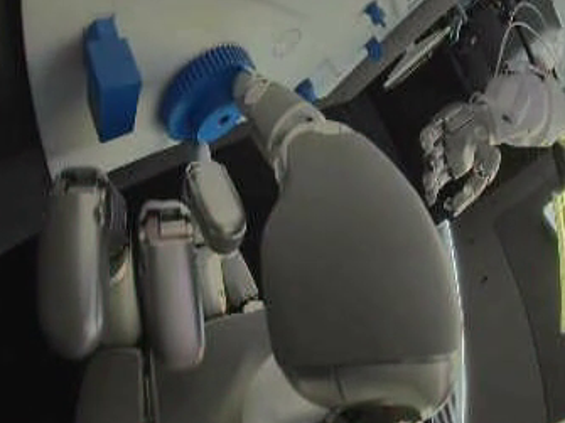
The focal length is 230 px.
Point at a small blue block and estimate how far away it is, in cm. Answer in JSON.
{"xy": [110, 78], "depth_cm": 5.3}
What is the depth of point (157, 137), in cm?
15.0
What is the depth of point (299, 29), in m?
0.149
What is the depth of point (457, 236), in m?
1.949
